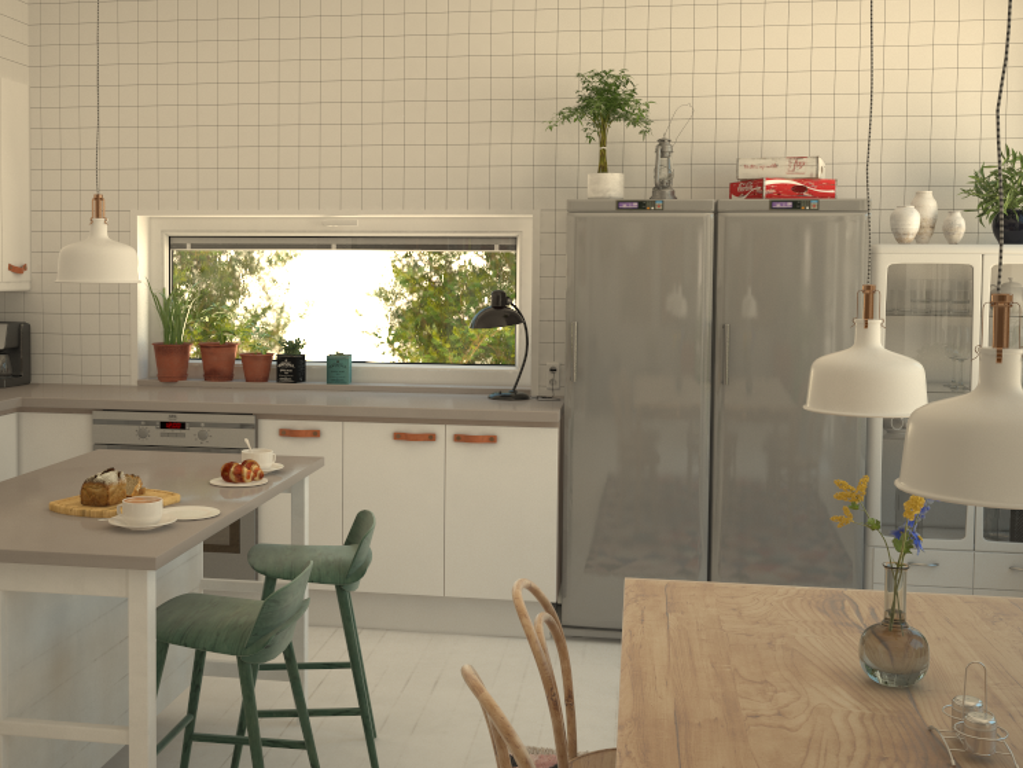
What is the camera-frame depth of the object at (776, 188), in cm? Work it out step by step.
Opposite edges: (729, 188), (835, 188)
Actual size across the view ~ 42.6 cm
Apparent size = 835 - 729 = 106 px
Focal length ~ 1220 px
Distance = focal length * actual size / apparent size = 1220 * 42.6 / 106 = 490.3 cm
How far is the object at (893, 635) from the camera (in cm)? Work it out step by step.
Opposite edges: (866, 477), (862, 668)
Actual size across the view ~ 33.6 cm
Apparent size = sqrt((866 - 862)**2 + (668 - 477)**2) = 191 px
Distance = focal length * actual size / apparent size = 1220 * 33.6 / 191 = 214.6 cm
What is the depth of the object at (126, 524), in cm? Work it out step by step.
Opposite edges: (110, 524), (176, 516)
Actual size across the view ~ 15.8 cm
Apparent size = sqrt((176 - 110)**2 + (524 - 516)**2) = 66 px
Distance = focal length * actual size / apparent size = 1220 * 15.8 / 66 = 292.1 cm
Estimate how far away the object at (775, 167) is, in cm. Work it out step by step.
Opposite edges: (736, 168), (825, 166)
Actual size across the view ~ 35.3 cm
Apparent size = sqrt((825 - 736)**2 + (168 - 166)**2) = 89 px
Distance = focal length * actual size / apparent size = 1220 * 35.3 / 89 = 483.9 cm
